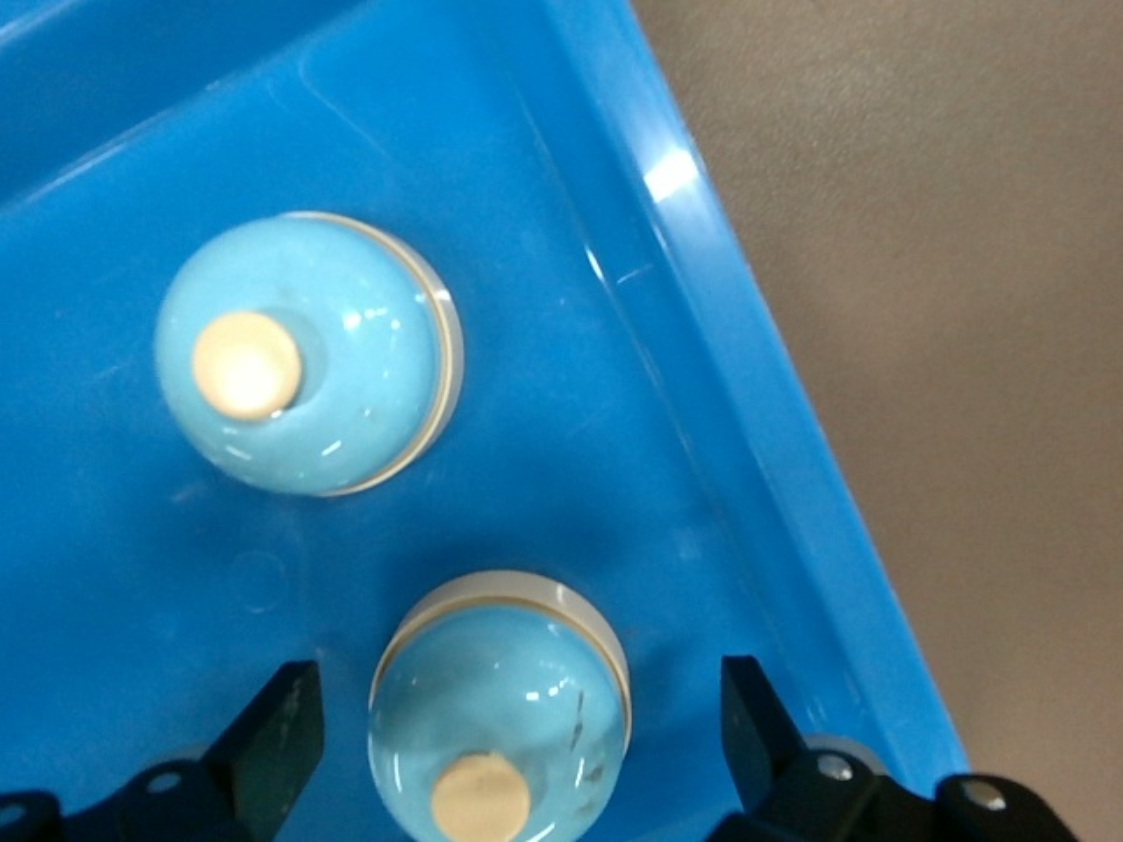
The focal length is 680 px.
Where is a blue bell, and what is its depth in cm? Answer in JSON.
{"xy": [499, 723], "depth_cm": 13.9}
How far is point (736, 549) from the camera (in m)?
0.168
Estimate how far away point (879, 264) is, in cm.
16.1
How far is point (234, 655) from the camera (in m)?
0.178
